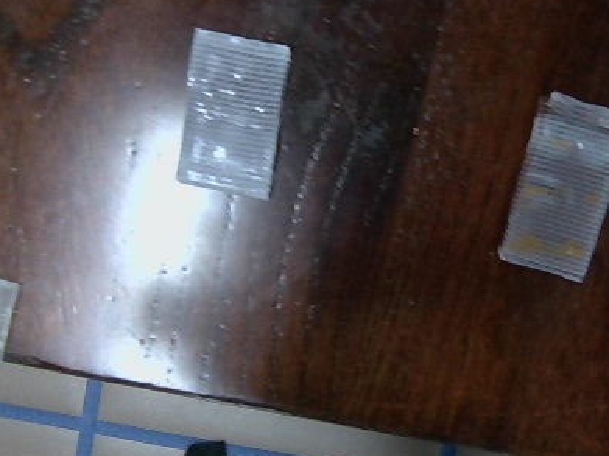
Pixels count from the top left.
Give the depth of pixel x=542, y=56 relative to the camera. Report lengths in millimetres.
=> 235
Give the depth of pixel x=102, y=349 relative to the camera. Report lengths in millimetres.
=> 262
Give the depth of pixel x=242, y=260 relative to the camera. Report lengths in millimetres.
=> 253
Give the depth of pixel x=519, y=39 relative to the camera. Report lengths in millimetres.
=> 235
Give the depth of pixel x=559, y=226 relative to the camera. Report lengths in millimetres.
=> 243
Give the depth of pixel x=411, y=257 relative to the camera. Report lengths in millimetres.
=> 249
what depth is pixel x=494, y=140 at
Report lengths in millimetres.
=> 240
If you measured straight from pixel x=559, y=226 to pixel x=519, y=39 with a ruler, what would you get in millimetres?
=> 65
